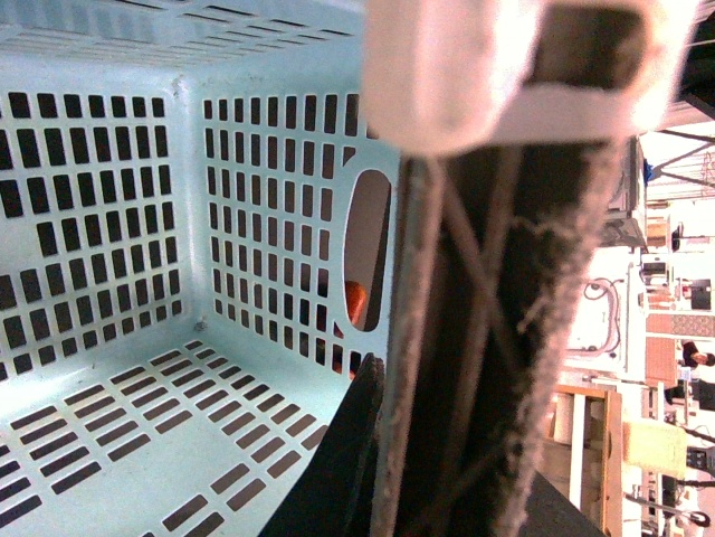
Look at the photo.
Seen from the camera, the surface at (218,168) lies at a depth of 323mm.
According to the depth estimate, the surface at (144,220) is 319mm from the camera.
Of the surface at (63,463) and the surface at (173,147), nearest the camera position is the surface at (63,463).
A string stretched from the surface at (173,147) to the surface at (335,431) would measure 297mm.
